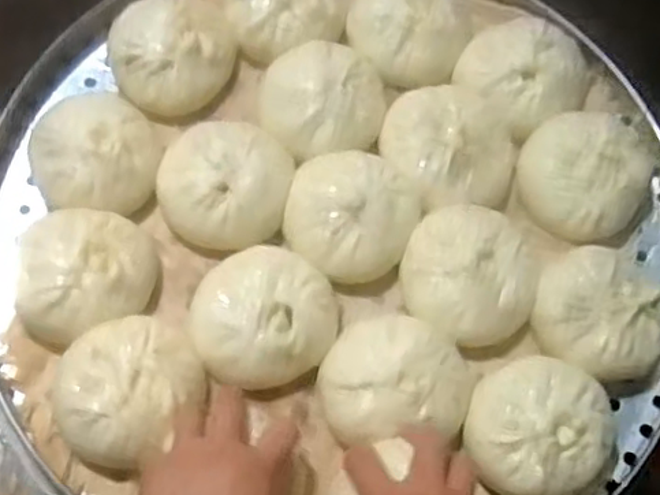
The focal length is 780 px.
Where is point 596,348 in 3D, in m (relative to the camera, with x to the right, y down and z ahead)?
(0.181, 0.069, 0.540)

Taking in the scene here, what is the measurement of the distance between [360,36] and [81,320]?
32.0cm

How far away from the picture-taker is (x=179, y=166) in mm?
572

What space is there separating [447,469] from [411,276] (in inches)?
5.99

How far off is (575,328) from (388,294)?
13.3 cm

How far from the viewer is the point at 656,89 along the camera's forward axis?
7.035 ft

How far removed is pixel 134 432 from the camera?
487 millimetres

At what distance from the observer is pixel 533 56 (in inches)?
24.50

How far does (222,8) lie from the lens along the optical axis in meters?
0.65

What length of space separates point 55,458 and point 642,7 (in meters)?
2.12

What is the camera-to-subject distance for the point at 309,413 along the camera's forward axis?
54.4cm

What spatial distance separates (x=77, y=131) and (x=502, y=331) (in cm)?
33.8

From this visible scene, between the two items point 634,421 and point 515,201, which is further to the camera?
point 515,201

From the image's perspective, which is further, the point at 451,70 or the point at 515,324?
the point at 451,70

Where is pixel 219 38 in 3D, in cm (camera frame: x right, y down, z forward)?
(-8.8, -16.6, 62.6)

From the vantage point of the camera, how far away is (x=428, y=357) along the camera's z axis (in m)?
0.52

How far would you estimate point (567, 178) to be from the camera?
59.3cm

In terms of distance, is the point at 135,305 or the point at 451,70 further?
the point at 451,70

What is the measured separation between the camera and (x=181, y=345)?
0.53m

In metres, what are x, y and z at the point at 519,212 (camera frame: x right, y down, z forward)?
(0.147, -0.027, 0.618)

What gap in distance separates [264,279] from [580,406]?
22.3 centimetres
